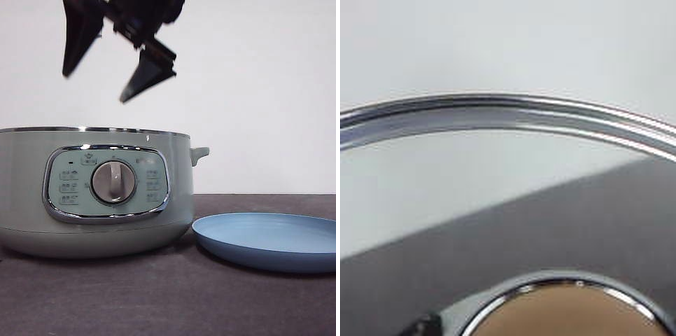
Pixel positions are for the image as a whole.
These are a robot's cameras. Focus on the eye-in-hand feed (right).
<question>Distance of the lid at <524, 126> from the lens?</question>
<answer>I'd say 221 millimeters.</answer>
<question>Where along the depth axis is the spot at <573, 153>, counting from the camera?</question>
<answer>The depth is 996 millimeters.</answer>
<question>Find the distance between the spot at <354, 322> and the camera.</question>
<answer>871 millimeters, roughly.</answer>
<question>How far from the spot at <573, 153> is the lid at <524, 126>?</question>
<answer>Best guess: 780 millimeters.</answer>
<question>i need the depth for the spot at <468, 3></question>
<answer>Looks like 846 millimeters.</answer>
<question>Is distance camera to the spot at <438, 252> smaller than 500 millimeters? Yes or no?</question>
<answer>No.</answer>
